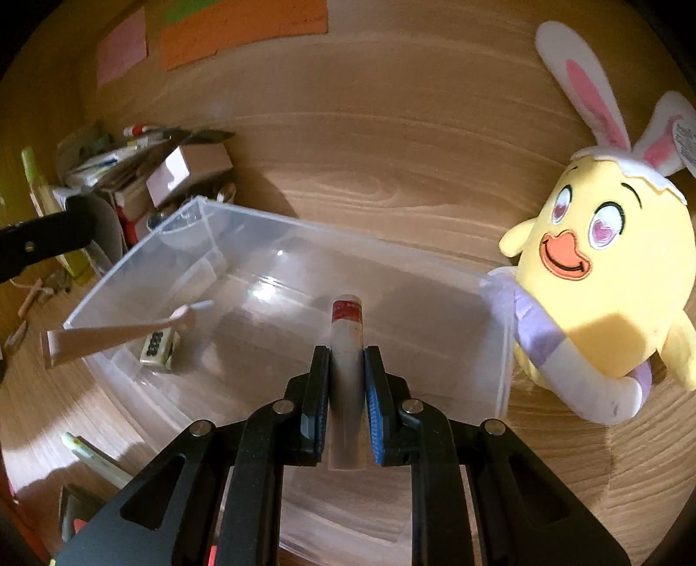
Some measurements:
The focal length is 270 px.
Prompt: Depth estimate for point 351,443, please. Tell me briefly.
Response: Roughly 0.093 m from the viewpoint.

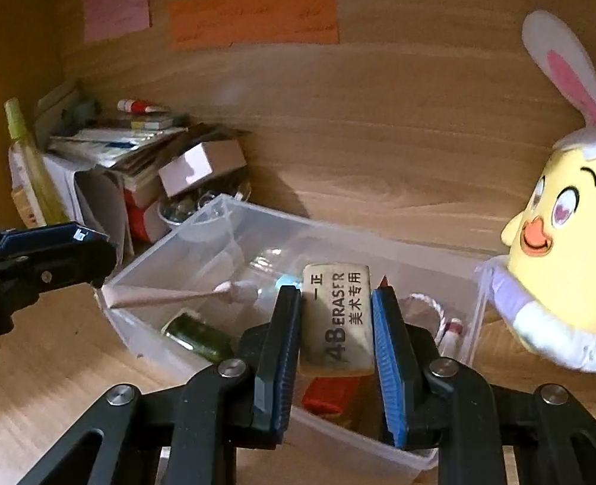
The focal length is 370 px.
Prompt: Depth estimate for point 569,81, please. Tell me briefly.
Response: Roughly 0.208 m from the viewpoint.

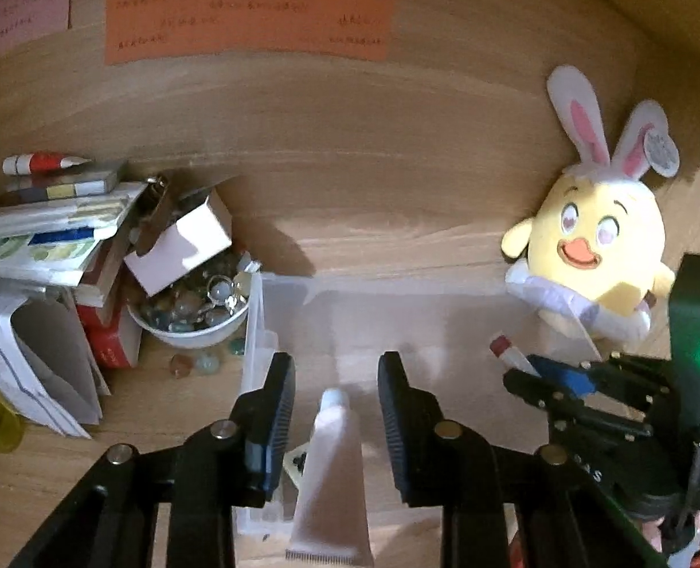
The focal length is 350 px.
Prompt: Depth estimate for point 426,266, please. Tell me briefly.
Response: Roughly 0.390 m from the viewpoint.

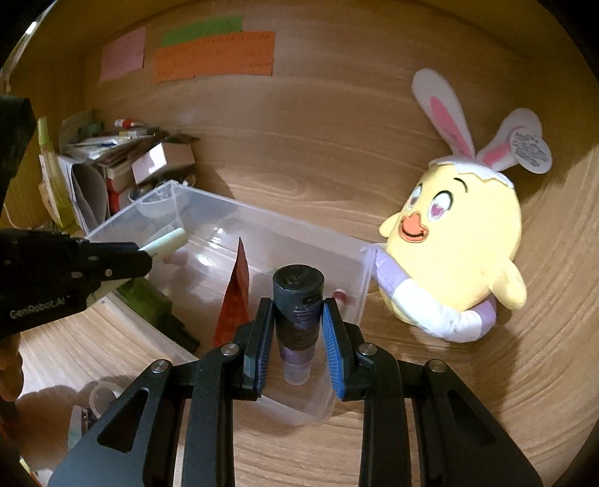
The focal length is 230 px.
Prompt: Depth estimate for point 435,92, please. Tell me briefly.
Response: Roughly 0.170 m from the viewpoint.

